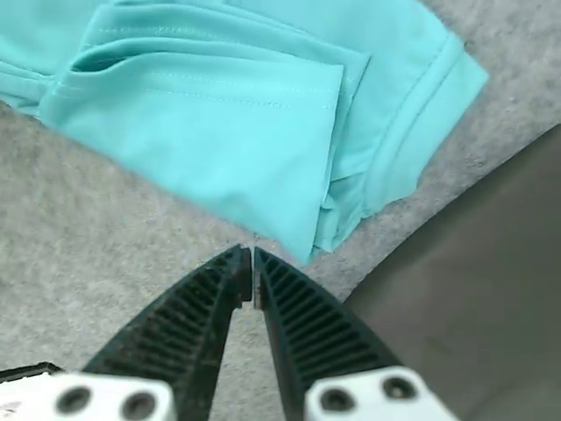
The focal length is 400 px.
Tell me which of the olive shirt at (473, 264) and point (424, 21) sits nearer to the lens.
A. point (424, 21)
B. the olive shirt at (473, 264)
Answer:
A
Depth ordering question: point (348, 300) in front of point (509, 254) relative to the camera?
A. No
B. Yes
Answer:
A
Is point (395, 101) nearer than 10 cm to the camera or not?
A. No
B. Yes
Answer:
A
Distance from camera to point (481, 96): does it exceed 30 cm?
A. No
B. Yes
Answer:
A
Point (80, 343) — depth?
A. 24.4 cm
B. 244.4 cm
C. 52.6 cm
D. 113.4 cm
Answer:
A
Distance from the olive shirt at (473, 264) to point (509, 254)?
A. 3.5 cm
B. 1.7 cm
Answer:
B
